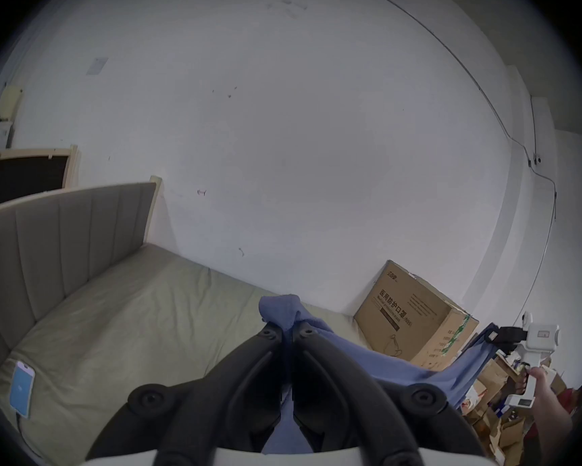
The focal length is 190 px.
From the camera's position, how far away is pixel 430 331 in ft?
2.281

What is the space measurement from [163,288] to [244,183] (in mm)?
656

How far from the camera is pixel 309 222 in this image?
3.543 feet

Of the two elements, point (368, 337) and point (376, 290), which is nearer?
point (368, 337)

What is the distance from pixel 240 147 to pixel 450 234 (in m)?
1.634

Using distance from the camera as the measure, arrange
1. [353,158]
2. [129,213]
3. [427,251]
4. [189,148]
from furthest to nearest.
1. [427,251]
2. [353,158]
3. [189,148]
4. [129,213]

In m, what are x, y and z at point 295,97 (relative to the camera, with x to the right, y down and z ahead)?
(0.028, -0.745, 0.891)

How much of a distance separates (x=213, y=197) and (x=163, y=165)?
0.361m

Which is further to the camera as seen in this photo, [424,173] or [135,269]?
[424,173]

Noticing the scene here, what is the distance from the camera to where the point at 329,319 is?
111.7cm

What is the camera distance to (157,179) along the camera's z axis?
0.873m

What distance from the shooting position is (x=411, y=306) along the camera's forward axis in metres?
0.885

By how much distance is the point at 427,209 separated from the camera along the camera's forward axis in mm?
1142

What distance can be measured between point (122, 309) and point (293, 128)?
3.703 feet

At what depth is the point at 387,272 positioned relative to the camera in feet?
3.931

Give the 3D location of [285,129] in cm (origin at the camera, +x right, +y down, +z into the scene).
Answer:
(-2.4, -55.4, 93.4)

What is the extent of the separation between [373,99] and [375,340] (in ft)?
4.880

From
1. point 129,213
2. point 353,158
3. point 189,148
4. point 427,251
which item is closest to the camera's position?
point 129,213

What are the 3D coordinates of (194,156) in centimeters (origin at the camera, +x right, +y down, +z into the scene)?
(-51.7, -41.8, 90.1)

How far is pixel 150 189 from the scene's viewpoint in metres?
0.811

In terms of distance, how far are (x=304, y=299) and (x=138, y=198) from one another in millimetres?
1124

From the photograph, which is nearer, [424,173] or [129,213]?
[129,213]

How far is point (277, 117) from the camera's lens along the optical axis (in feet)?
2.986
